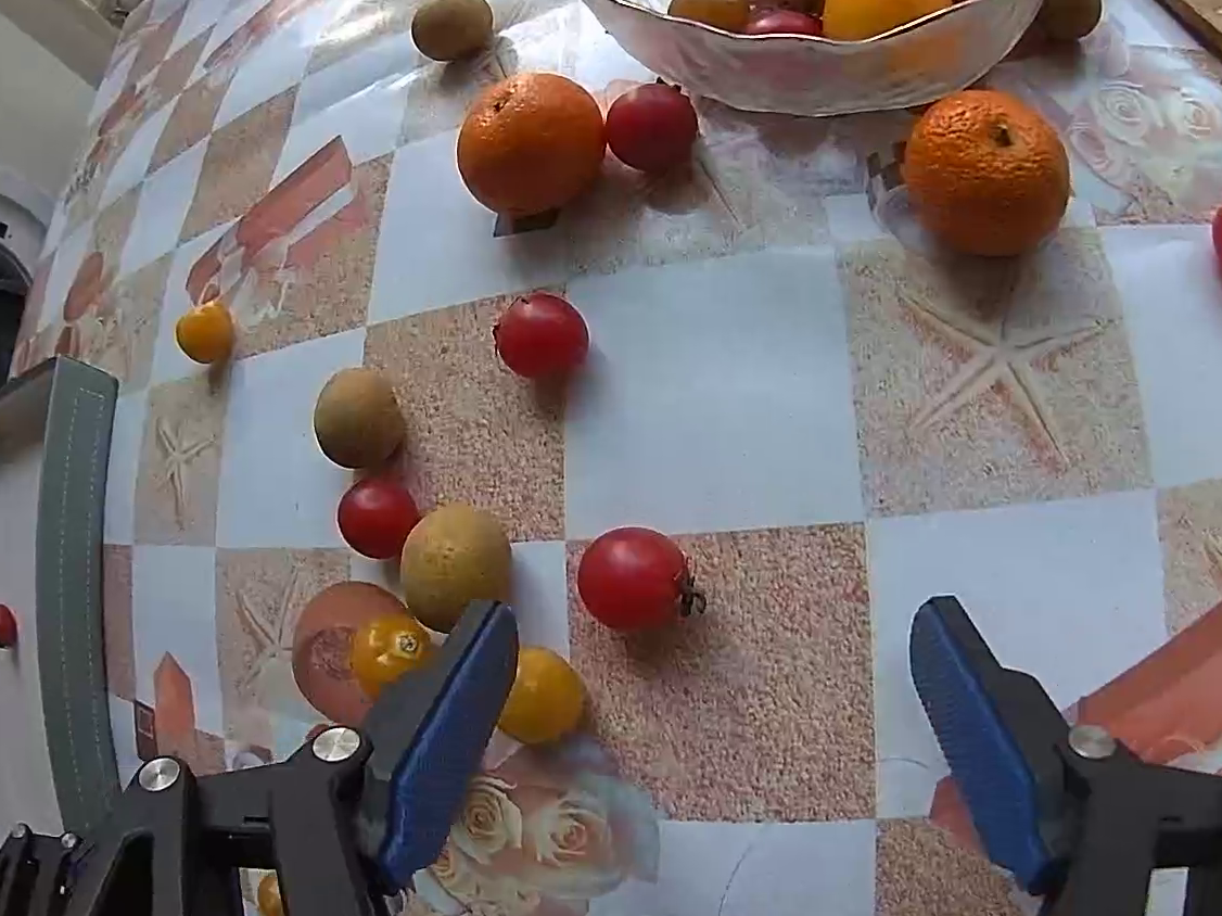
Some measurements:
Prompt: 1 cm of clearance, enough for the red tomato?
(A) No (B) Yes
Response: A

